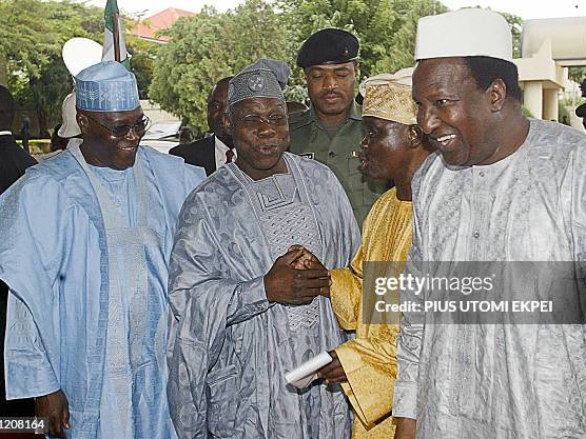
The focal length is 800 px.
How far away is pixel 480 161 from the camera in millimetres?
2042

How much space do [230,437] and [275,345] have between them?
365 mm

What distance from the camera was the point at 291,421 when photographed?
2825 millimetres

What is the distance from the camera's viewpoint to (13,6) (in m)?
14.7

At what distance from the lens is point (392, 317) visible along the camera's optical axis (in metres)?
2.65

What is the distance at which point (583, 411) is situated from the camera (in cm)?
191

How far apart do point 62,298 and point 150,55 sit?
1405cm

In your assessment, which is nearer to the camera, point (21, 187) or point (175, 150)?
point (21, 187)

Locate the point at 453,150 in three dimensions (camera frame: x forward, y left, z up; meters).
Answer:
(2.02, -0.41, 0.18)

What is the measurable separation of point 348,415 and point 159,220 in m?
1.03

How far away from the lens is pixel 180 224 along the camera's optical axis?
9.47 feet

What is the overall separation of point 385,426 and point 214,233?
0.90 metres

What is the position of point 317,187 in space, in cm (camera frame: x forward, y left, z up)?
(303, -9, 12)

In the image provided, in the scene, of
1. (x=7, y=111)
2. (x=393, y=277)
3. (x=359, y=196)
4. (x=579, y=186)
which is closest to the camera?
(x=579, y=186)

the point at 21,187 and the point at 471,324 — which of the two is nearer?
the point at 471,324

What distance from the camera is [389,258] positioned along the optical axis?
2.64m

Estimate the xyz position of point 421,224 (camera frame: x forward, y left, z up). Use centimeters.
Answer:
(223, -36, -1)

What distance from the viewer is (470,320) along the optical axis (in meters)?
2.07

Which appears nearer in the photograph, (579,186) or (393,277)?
(579,186)

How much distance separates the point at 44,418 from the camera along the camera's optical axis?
2.88 m

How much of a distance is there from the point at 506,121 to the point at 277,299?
3.46 ft

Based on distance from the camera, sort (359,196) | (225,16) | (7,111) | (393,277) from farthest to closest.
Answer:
1. (225,16)
2. (7,111)
3. (359,196)
4. (393,277)

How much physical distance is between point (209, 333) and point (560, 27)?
32.8 ft
